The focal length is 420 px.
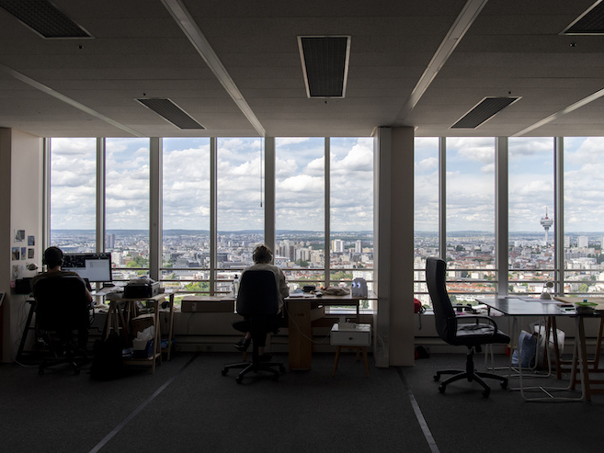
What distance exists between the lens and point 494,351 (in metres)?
5.58

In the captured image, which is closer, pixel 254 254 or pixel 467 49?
pixel 467 49

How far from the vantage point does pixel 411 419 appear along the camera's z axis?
11.4 feet

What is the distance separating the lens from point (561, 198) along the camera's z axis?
19.3 feet

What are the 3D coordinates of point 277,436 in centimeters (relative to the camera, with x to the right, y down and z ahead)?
(-19, 160, 319)

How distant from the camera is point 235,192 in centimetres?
620

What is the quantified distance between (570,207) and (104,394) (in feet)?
20.9

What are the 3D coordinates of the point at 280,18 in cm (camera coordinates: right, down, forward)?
(-13, -125, 251)

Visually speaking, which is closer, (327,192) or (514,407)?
(514,407)

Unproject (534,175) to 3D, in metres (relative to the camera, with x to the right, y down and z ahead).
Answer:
(3.36, -0.74, 5.90)

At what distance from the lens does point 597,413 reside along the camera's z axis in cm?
355

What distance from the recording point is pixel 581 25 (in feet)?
8.33

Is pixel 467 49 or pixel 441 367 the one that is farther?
pixel 441 367

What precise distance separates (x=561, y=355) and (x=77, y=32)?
6.27m

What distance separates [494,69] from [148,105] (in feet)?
10.7

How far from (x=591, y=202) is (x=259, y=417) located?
5.45 metres

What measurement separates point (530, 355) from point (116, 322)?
498cm

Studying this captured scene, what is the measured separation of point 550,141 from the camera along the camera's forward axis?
5.93 m

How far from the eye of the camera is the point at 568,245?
5894mm

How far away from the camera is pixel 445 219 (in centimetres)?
591

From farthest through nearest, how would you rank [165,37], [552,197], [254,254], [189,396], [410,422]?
1. [552,197]
2. [254,254]
3. [189,396]
4. [410,422]
5. [165,37]

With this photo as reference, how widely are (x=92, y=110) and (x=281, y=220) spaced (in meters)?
2.77

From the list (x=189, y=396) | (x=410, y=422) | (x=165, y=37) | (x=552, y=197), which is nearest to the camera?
(x=165, y=37)
